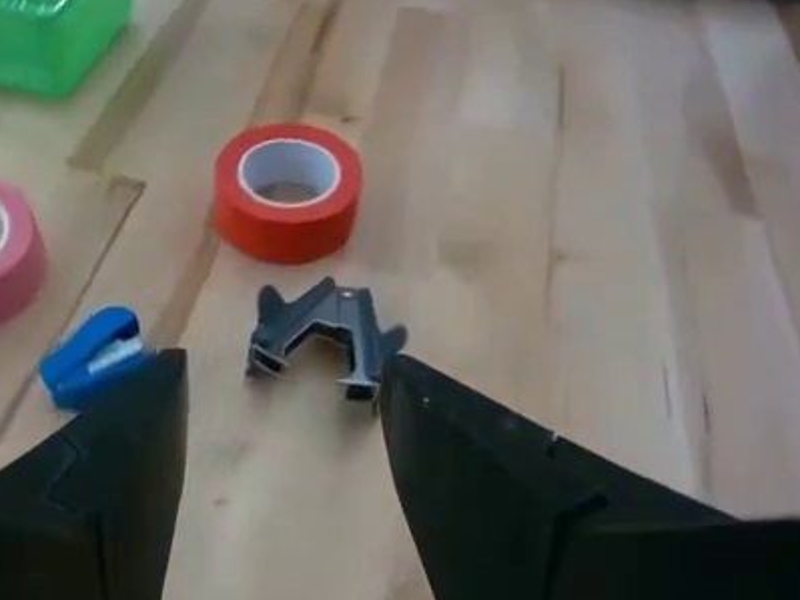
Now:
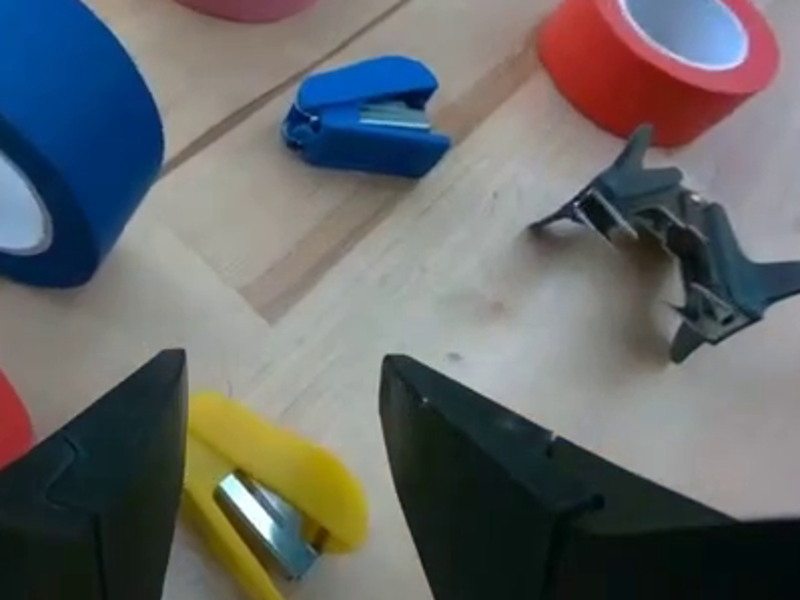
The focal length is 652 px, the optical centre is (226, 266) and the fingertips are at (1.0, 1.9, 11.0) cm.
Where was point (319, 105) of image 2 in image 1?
[56, 377]
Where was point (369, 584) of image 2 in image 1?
out of view
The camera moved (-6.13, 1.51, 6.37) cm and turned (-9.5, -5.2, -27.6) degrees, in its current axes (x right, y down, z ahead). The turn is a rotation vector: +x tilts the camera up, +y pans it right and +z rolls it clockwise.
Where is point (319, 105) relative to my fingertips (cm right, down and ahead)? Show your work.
In image 1: (56, 377)
Lens distortion: small
Without the rotation = (56, 377) rotated by (9.5, 5.2, 27.6) degrees = (111, 196)
Parallax in x = 111 - 319 = -208 px
Pixels from centre = 111 - 226 = -115 px
Depth = (focal length · move right - pixels from centre · move ahead) / parallax = (652 · (-6.13) - (-115) · 6.37) / (-208) = (-3996.76 - (-732.55)) / (-208) = -3264.21 / (-208) = 15.7 cm
Right of the camera = (x - centre x) · depth / focal length = (319 - 226) · 15.7 / 652 = 2.2 cm
Down from the camera = (y - centre y) · depth / focal length = (105 - 266) · 15.7 / 652 = -3.9 cm
From the fingertips = (right, down, depth) - fingertips = (2.2, -3.9, 15.7) - (1.0, 1.9, 11.0) = (1.2, -5.8, 4.7) cm
Would closing now pinch that exact spot? no
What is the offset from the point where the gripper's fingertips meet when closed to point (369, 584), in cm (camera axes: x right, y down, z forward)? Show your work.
In image 1: out of view, so can't triangulate
Estimated depth ≈ 12.3 cm
Right of the camera = (x - centre x) · depth / focal length = (369 - 226) · 12.3 / 652 = 2.7 cm
Down from the camera = (y - centre y) · depth / focal length = (584 - 266) · 12.3 / 652 = 6.0 cm
From the fingertips = (right, down, depth) - fingertips = (2.7, 6.0, 12.3) - (1.0, 1.9, 11.0) = (1.7, 4.1, 1.3) cm
Would closing now pinch that exact spot? no
